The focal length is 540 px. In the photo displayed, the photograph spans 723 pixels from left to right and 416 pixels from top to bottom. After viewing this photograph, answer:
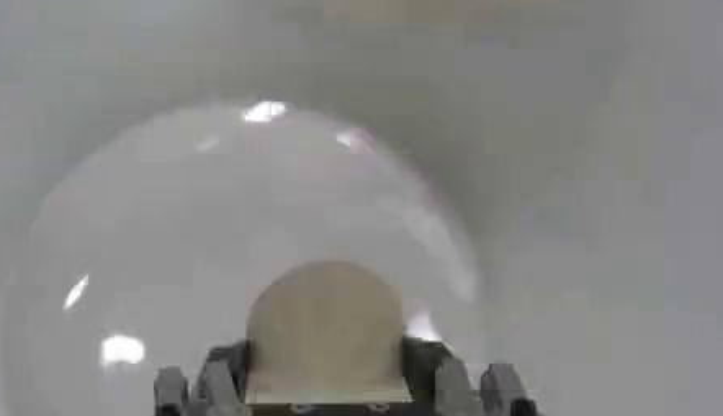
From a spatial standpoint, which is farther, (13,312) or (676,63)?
(676,63)

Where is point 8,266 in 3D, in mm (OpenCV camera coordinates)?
(-231, 38, 323)

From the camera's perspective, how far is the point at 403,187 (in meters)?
0.349

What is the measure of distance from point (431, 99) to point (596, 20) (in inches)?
5.27

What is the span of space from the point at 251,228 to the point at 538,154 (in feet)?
0.685

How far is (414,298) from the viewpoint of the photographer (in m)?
0.366

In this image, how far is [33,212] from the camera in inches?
12.85

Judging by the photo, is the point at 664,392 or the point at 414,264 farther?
the point at 664,392

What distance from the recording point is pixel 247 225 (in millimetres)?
346

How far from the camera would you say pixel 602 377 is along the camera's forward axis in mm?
404

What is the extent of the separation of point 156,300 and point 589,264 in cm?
30.5

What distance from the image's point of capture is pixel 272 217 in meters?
0.349

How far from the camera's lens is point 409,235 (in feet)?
1.184

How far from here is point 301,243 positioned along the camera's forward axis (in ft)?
1.162

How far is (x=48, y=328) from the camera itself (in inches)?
12.43

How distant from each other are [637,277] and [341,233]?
0.222m

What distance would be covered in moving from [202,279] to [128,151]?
9.4cm

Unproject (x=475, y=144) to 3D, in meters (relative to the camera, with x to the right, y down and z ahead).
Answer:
(0.078, -0.043, 0.385)

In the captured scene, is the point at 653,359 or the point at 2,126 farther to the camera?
the point at 653,359

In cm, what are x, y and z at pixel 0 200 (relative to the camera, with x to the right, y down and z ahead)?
(-23.5, -0.5, 32.2)

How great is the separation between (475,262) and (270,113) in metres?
0.175
